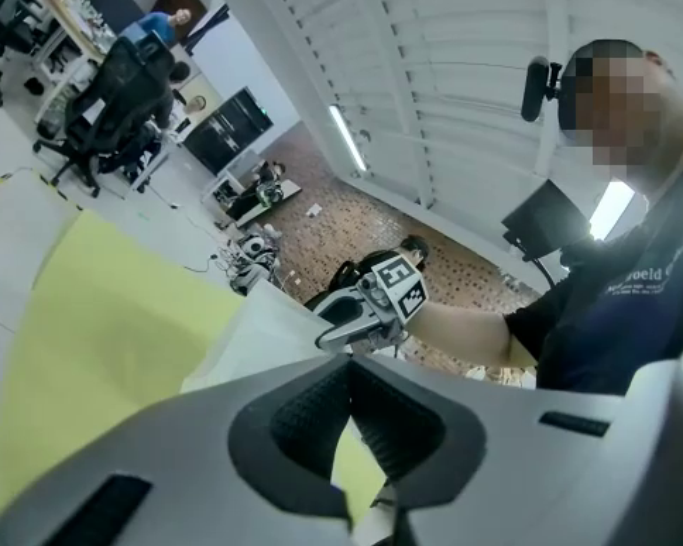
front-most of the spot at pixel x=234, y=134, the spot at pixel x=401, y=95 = spot at pixel x=401, y=95
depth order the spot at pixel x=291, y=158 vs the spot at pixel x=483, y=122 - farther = spot at pixel x=291, y=158
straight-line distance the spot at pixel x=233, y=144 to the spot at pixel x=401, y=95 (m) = 7.03
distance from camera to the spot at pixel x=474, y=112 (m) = 1.47
